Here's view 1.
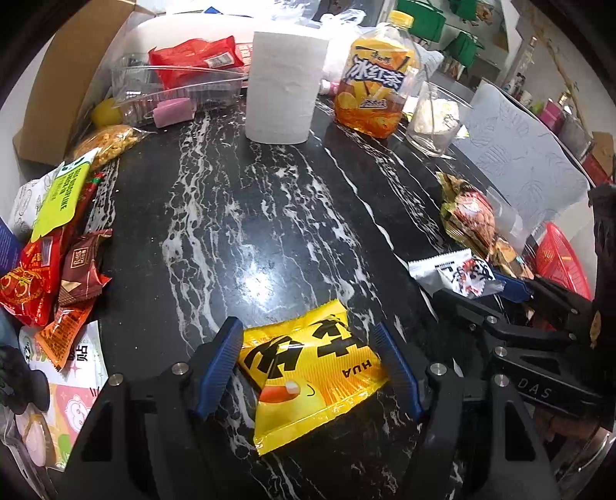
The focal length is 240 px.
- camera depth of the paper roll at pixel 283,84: 17.8 cm.
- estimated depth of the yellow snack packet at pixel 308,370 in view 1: 9.1 cm.
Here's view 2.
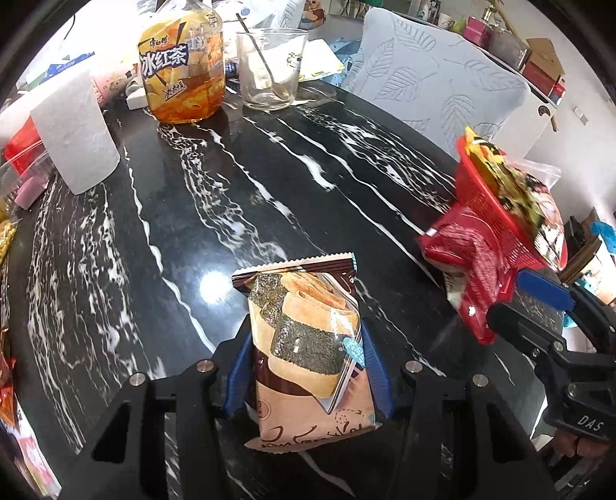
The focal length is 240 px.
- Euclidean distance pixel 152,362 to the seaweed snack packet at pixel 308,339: 9.9 cm.
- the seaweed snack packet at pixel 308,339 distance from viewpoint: 10.2 cm.
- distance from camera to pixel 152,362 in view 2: 11.2 cm.
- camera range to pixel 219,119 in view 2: 23.5 cm.
